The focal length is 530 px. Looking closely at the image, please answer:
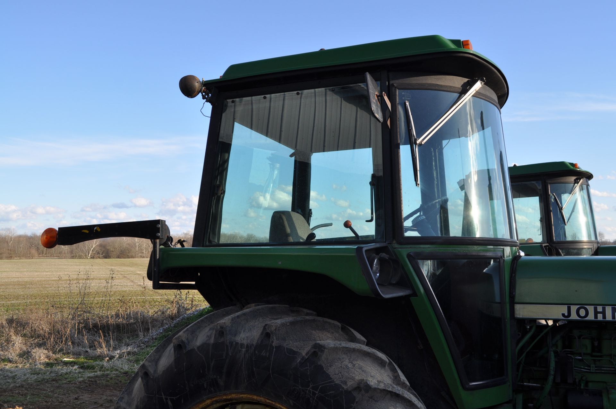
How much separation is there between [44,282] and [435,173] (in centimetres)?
2425

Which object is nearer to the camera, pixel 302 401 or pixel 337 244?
pixel 302 401

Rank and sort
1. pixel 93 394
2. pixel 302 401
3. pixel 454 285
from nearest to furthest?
pixel 302 401 < pixel 454 285 < pixel 93 394

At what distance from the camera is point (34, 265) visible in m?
38.2

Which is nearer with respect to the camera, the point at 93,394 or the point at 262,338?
the point at 262,338

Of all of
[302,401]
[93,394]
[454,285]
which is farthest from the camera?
[93,394]

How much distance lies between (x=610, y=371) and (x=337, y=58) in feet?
6.83

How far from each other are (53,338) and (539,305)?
727cm

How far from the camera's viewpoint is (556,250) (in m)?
7.45

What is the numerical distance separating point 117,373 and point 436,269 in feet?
17.2

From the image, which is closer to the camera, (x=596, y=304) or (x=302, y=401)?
(x=302, y=401)

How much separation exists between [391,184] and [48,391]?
489 centimetres

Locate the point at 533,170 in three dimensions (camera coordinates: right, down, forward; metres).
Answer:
(3.30, -0.50, 7.74)

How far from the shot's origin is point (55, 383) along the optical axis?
5.90 metres

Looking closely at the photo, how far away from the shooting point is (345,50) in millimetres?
2541

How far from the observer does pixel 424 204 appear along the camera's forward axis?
239 cm

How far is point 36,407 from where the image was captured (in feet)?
16.2

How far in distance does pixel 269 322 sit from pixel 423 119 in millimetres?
1154

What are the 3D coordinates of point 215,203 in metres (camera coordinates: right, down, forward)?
(-0.48, 0.00, 2.73)

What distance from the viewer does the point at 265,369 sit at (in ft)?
6.89

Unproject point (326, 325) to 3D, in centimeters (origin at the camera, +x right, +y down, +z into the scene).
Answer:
(8, 51, 225)

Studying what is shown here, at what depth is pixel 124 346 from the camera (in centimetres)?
784

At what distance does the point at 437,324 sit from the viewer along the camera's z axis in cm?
230
